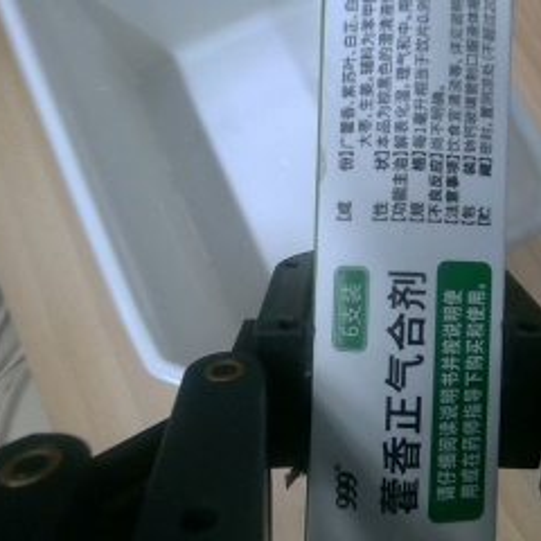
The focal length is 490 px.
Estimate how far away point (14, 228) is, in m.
0.329
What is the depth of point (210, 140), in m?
0.333
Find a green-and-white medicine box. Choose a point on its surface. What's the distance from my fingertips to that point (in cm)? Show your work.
Where the fingertips would meet: pixel (376, 298), depth: about 11.2 cm
Green-and-white medicine box: pixel (415, 52), depth: about 7.4 cm
Ahead = object depth - fingertip depth = 7.4 - 11.2 = -3.8 cm
Right of the fingertips: about 0.3 cm
Down from the fingertips: about -3.9 cm
Straight-line distance = sqrt(ahead^2 + right^2 + down^2) = sqrt((-3.8)^2 + 0.3^2 + (-3.9)^2) = 5.5 cm
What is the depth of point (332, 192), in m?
0.073
